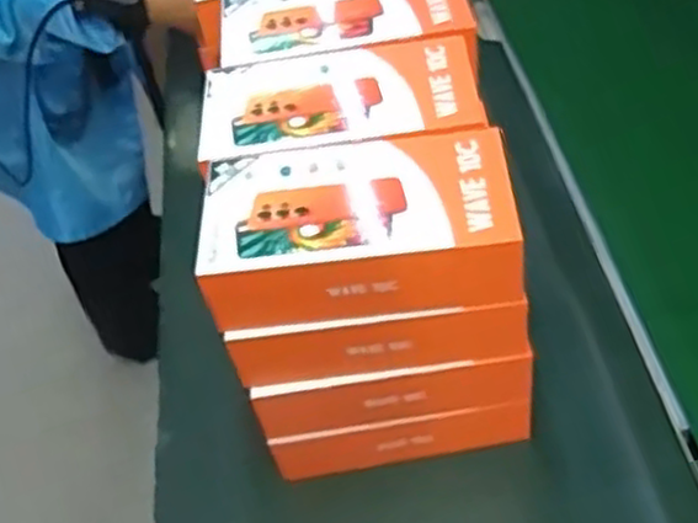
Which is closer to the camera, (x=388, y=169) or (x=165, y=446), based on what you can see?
(x=388, y=169)

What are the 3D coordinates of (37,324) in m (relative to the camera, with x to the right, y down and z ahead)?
(-0.624, 0.124, 1.726)

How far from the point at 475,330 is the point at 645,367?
0.215 metres

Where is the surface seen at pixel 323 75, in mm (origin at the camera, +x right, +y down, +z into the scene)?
(-18, -131, 592)

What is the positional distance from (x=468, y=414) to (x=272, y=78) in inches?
10.83

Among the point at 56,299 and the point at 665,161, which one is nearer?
the point at 665,161

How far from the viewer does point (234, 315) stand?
0.512 metres

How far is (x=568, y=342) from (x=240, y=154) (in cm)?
33.2

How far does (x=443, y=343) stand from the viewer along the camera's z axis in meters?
0.541

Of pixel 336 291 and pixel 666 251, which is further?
pixel 666 251

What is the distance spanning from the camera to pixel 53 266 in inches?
71.82

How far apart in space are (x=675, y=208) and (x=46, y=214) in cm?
81.5

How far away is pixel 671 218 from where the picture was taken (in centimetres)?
103.4

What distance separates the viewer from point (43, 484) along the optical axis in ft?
4.883

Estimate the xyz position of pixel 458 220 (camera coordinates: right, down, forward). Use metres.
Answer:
(0.063, -0.024, 0.487)

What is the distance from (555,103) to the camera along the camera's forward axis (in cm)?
106.2

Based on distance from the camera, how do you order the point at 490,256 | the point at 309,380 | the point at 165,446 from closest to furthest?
the point at 490,256
the point at 309,380
the point at 165,446

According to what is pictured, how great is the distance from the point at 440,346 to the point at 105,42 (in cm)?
52.4

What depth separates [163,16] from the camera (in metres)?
0.866

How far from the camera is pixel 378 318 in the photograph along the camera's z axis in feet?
1.713

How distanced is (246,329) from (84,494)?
108.7cm

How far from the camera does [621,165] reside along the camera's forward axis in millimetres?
1045

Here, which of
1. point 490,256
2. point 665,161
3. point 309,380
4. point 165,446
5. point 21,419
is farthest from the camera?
point 21,419
